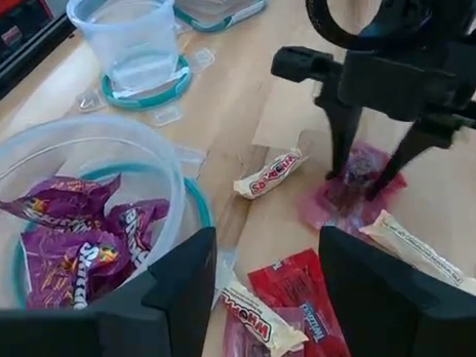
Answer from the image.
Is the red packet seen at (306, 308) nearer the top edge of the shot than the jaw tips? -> No.
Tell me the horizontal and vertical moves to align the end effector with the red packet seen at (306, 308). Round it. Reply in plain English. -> That's 4 cm to the right and 11 cm down.
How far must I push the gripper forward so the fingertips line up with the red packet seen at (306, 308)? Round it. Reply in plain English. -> The red packet seen at (306, 308): 10 cm.
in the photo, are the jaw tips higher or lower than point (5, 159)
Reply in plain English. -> The jaw tips are lower in the photo.
